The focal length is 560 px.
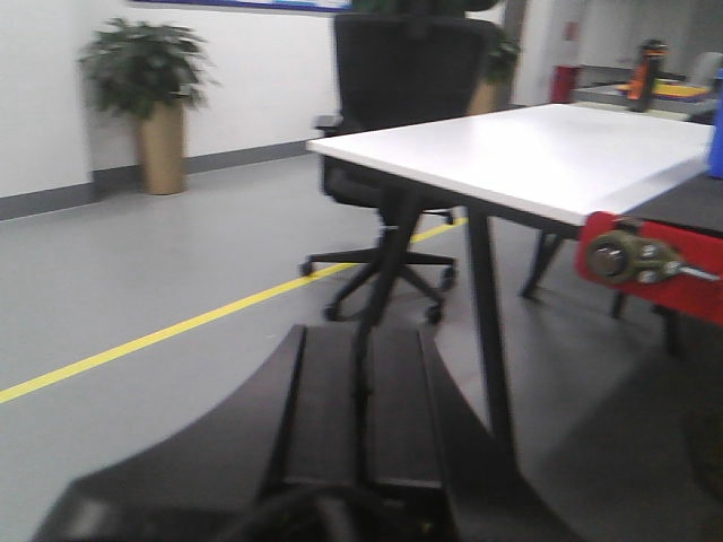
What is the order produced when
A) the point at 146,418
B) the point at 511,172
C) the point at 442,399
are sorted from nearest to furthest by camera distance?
the point at 442,399 → the point at 511,172 → the point at 146,418

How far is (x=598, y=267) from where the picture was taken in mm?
674

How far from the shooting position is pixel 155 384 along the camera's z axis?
154.9cm

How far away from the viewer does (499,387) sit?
4.166ft

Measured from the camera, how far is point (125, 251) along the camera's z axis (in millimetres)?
2437

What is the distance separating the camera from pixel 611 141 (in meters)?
1.46

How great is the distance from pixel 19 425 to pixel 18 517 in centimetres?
26.4

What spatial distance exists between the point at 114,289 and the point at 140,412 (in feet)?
2.51

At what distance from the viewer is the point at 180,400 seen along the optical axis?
4.890ft

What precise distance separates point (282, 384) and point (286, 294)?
6.479ft

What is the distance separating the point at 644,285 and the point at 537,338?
1270 millimetres

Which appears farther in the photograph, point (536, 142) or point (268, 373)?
point (536, 142)

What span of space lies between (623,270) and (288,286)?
1.56m

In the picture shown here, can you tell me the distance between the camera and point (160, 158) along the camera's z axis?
307.3 cm

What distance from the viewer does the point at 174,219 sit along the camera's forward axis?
283.7cm

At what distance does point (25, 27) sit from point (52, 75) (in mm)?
264

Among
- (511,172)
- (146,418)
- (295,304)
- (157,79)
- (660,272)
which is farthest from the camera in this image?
(157,79)

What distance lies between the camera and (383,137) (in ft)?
4.80

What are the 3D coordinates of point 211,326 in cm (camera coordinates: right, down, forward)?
(-44.6, 26.2, 182.6)

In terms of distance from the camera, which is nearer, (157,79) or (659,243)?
(659,243)

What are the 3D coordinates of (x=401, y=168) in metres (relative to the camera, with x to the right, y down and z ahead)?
(0.111, -0.164, 1.164)

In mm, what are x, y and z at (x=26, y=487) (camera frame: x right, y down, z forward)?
(-714, 534, 1243)

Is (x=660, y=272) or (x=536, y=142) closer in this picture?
(x=660, y=272)
